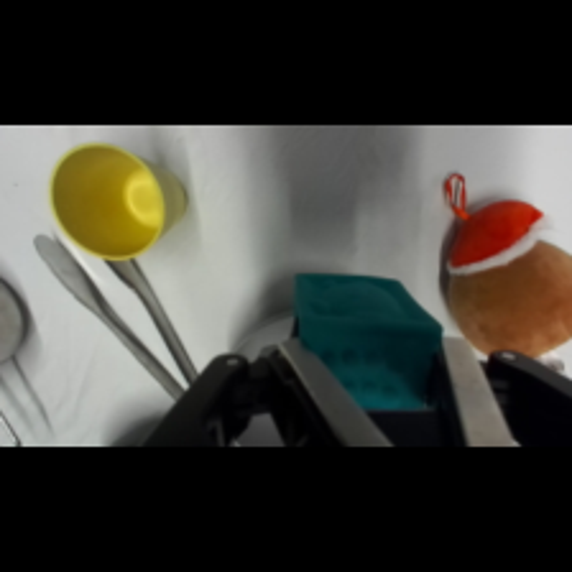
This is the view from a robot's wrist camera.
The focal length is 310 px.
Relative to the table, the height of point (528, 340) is 7.4 centimeters.
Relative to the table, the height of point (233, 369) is 20.6 centimeters.
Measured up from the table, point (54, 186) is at 7.5 centimeters.
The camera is 29.7 centimeters above the table.
